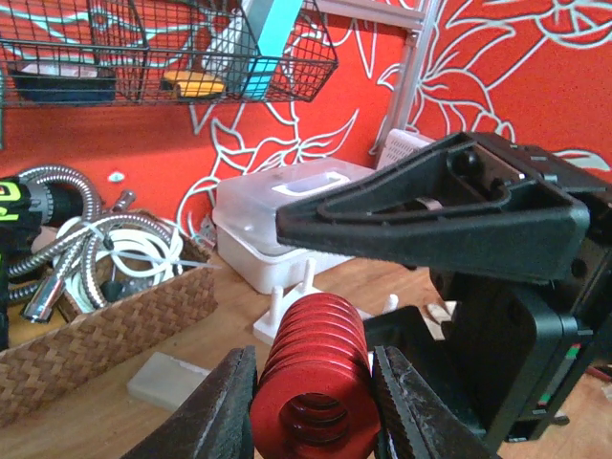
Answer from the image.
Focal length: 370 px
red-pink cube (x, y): not visible
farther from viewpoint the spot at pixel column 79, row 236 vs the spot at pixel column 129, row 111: spot at pixel column 129, row 111
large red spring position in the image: column 311, row 368
